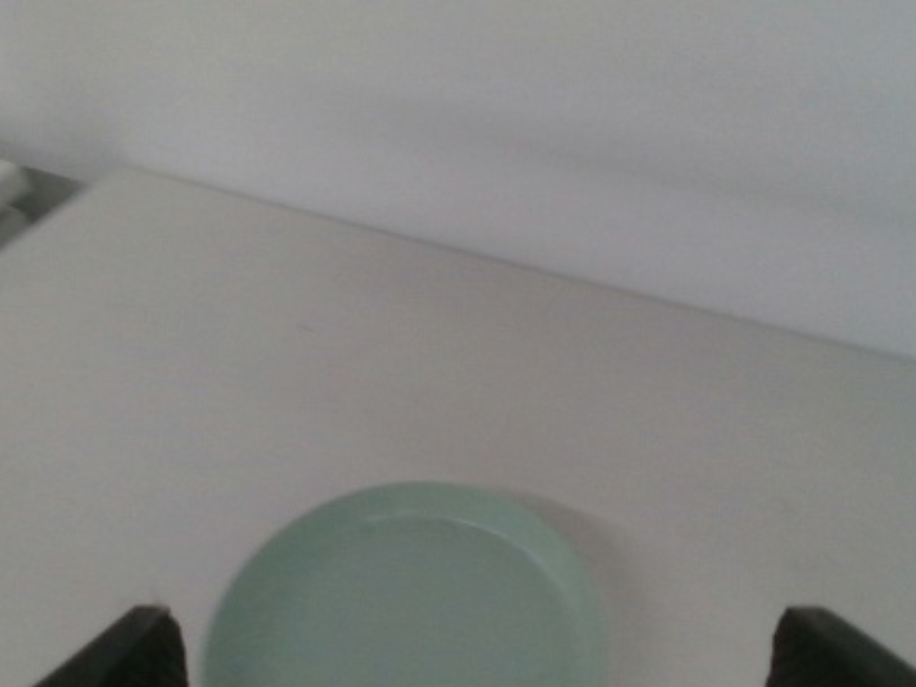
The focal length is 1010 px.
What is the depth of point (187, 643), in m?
0.517
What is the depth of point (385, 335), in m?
0.650
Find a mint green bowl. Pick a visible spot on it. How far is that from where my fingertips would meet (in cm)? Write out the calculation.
Where the fingertips would meet: pixel (481, 674), depth ≈ 11.9 cm
Mint green bowl: pixel (407, 643), depth ≈ 49.4 cm
Ahead = object depth - fingertip depth = 49.4 - 11.9 = 37.5 cm
Right of the fingertips ≈ -1.5 cm
Down from the fingertips ≈ 8.5 cm
Distance = sqrt(ahead^2 + right^2 + down^2) = sqrt(37.5^2 + (-1.5)^2 + 8.5^2) = 38.5 cm
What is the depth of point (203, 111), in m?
0.803
